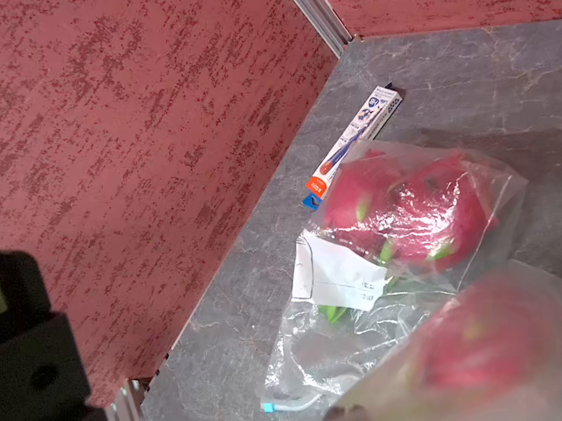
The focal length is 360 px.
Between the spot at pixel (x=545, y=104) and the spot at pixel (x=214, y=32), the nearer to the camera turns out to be the spot at pixel (x=545, y=104).
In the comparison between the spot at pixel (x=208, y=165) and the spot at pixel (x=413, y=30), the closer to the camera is the spot at pixel (x=413, y=30).
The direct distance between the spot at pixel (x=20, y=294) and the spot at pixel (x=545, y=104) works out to 44 cm.
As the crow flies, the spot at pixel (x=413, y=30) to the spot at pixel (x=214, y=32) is 33 cm.
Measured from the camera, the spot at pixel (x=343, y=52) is 69 cm away.
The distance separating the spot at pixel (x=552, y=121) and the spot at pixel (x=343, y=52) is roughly 44 cm.
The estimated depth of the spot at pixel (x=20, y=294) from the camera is 12 cm.
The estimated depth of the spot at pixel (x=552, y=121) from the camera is 33 cm.
